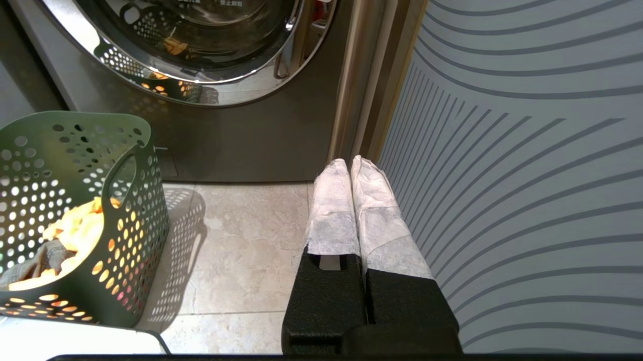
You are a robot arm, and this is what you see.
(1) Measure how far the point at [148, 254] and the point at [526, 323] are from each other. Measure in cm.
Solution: 67.8 cm
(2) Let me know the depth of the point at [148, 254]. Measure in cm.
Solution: 67.8 cm
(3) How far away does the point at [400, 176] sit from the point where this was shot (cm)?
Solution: 36.7 cm
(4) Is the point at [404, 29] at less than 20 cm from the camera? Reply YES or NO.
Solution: NO
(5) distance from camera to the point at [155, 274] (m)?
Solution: 0.750 m
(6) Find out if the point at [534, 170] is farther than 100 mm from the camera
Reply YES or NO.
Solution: YES
